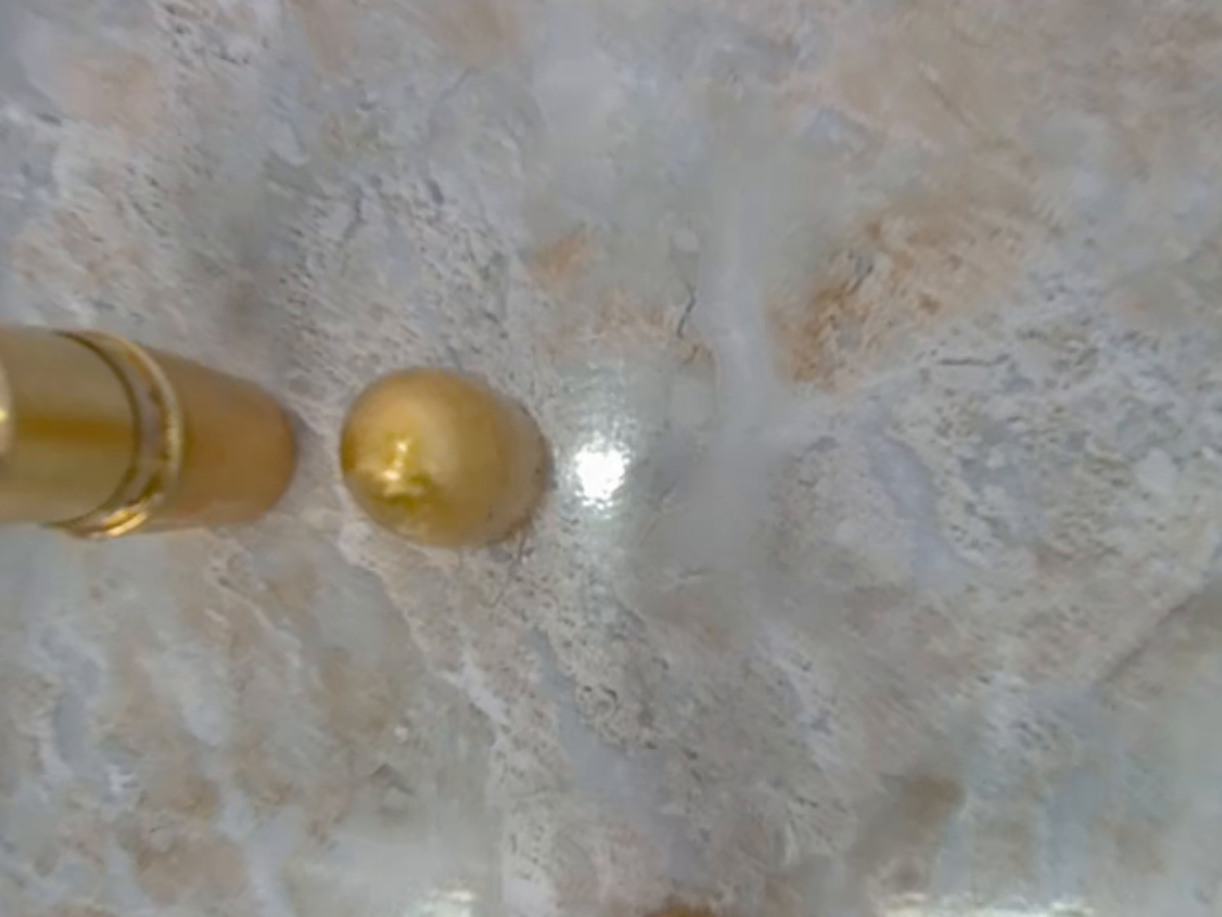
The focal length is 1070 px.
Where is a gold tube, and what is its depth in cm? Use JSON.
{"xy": [133, 438], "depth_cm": 10.2}
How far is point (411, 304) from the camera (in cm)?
13.9
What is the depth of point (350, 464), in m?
0.105
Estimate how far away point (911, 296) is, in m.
0.137
